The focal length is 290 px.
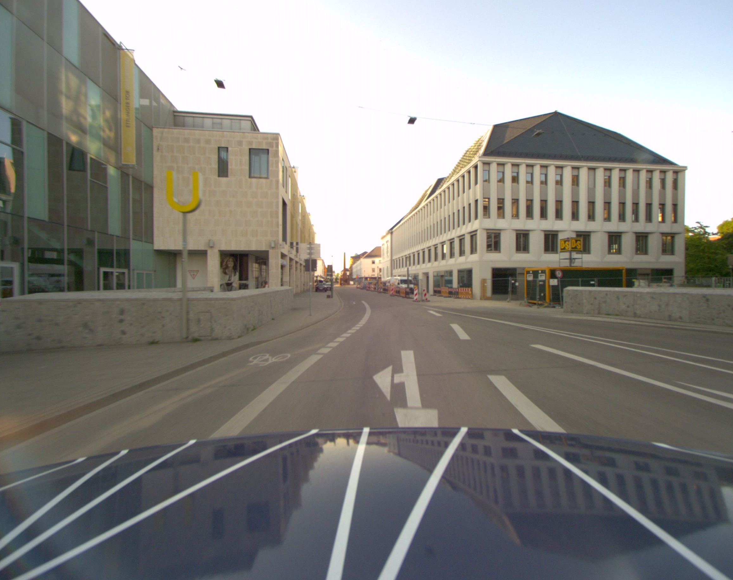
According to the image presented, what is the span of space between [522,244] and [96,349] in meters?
29.9

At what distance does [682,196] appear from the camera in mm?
28618

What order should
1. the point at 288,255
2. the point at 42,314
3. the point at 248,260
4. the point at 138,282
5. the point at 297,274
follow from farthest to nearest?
the point at 297,274 → the point at 288,255 → the point at 248,260 → the point at 138,282 → the point at 42,314

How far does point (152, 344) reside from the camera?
719cm

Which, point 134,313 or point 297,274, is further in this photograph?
point 297,274

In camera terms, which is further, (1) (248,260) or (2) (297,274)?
(2) (297,274)

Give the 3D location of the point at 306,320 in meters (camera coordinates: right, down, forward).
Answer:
(-2.69, 1.34, 13.16)

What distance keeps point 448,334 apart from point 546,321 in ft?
19.5

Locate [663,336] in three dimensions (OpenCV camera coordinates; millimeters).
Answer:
(8704, 1362, 8466)

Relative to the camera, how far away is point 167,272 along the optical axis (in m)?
25.2

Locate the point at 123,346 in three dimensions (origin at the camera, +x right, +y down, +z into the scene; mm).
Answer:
(-5931, 1362, 7119)

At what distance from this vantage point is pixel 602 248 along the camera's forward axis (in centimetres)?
2774

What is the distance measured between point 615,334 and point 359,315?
400 inches

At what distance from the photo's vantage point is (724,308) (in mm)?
9168

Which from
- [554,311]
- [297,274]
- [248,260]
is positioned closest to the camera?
[554,311]

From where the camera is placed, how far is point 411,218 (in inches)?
1944

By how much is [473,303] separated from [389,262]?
44.4 meters

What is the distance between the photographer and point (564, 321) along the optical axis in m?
11.9

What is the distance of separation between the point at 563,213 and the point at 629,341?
2457 centimetres

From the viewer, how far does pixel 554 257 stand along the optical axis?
27.3 meters

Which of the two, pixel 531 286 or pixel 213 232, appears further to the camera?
pixel 213 232

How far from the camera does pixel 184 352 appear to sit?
22.5 feet

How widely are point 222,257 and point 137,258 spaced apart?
660 centimetres
